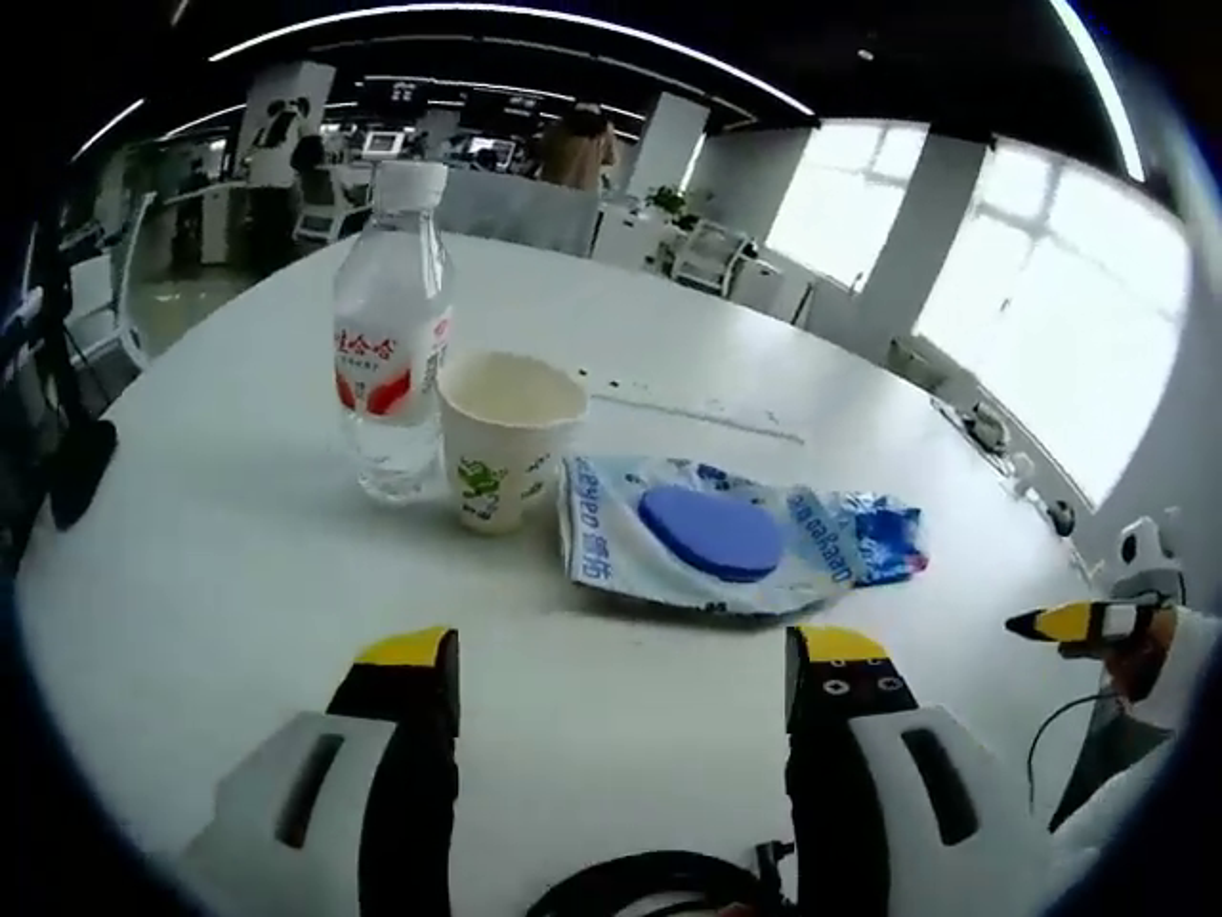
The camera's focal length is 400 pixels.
**What is the position of the wet-wipe pack expressed in the camera frame? Axes: x forward, y right, z down. Answer in cm.**
(23.6, 5.3, 5.1)

**Along the camera axes (x forward, y right, z down), how far is the paper cup from the camera in each direction? Give signed values in cm.**
(16.7, -5.0, -0.7)

